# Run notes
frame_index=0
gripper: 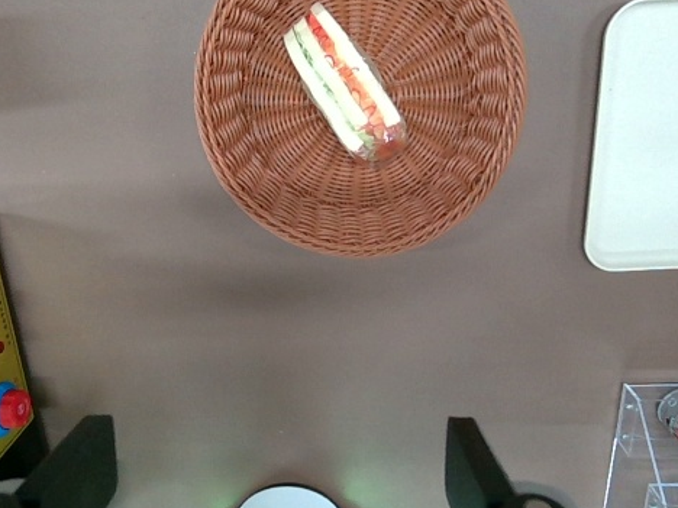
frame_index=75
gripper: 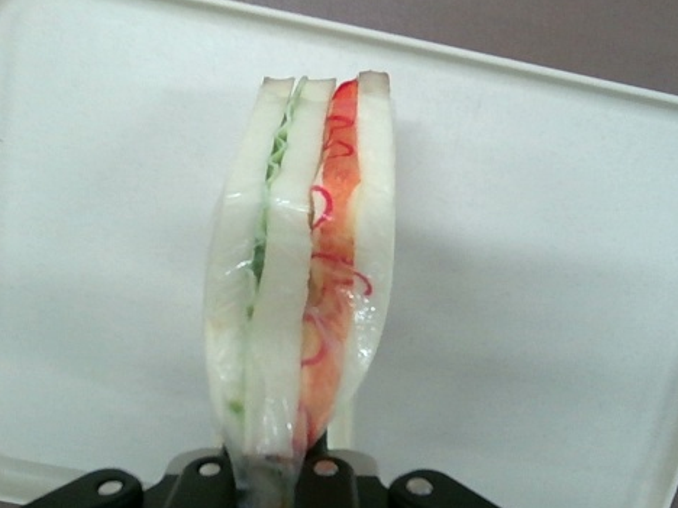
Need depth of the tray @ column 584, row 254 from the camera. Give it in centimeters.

27.5 cm

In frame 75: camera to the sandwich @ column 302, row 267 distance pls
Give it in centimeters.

15.7 cm

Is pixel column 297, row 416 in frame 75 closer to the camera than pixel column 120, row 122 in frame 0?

yes

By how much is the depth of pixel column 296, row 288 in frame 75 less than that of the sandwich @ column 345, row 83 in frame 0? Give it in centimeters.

29.3 cm

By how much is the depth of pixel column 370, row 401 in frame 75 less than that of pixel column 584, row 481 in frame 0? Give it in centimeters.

40.9 cm

